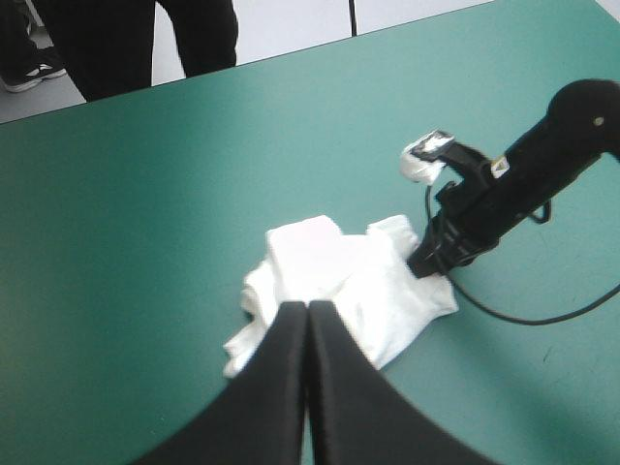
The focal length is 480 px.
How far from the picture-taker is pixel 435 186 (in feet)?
1.981

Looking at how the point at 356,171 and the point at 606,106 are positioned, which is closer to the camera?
the point at 606,106

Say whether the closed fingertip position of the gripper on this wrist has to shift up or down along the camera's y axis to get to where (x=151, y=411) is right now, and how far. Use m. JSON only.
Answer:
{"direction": "down", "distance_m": 0.160}

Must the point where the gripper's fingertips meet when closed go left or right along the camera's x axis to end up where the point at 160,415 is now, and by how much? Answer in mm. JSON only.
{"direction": "left", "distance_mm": 139}

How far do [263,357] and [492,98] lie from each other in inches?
26.79

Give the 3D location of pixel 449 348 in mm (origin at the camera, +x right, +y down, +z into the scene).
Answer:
(148, 144, 497)

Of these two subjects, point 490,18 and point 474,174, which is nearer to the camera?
point 474,174

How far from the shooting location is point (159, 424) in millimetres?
451

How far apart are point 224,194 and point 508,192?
32.6 centimetres

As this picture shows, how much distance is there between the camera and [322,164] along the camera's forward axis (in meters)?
0.614

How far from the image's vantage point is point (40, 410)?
45.4 centimetres

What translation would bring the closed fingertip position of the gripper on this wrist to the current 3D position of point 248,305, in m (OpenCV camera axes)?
(-0.062, 0.071, 0.385)

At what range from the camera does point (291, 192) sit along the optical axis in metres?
0.590

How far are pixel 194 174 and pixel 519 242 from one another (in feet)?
1.311

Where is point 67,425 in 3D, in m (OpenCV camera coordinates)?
(-0.221, 0.201, 0.448)

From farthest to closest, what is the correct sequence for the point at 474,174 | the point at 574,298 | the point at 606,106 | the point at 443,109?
1. the point at 443,109
2. the point at 574,298
3. the point at 474,174
4. the point at 606,106

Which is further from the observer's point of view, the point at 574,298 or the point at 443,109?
the point at 443,109

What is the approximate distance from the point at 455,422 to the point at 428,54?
1.680ft

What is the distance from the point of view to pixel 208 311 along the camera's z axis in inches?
20.03

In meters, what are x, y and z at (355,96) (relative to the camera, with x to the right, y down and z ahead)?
(0.069, -0.159, 0.677)

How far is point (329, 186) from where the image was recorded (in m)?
0.597

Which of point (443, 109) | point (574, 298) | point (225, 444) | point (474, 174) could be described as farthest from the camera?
point (443, 109)

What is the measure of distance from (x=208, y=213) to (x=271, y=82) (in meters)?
0.228

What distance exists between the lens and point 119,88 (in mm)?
866

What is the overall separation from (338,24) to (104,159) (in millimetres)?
1322

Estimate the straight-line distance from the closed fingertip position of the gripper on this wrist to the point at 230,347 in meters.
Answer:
0.378

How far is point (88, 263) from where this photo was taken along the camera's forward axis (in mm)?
533
